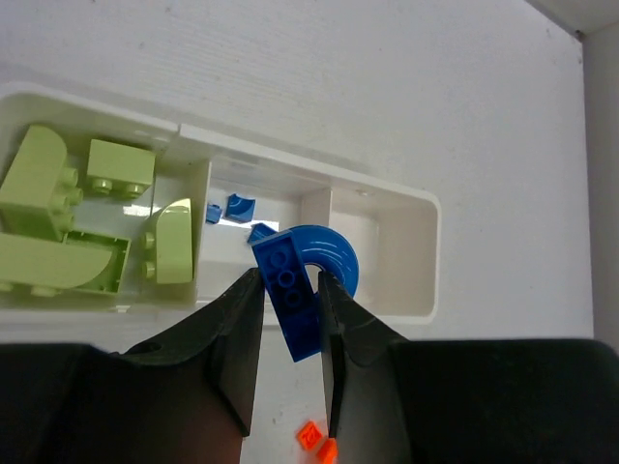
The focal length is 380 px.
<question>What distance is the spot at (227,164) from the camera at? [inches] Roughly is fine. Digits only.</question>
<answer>9</answer>
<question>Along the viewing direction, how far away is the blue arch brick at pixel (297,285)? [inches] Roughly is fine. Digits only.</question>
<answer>6</answer>
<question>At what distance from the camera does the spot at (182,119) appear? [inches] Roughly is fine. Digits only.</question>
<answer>10</answer>
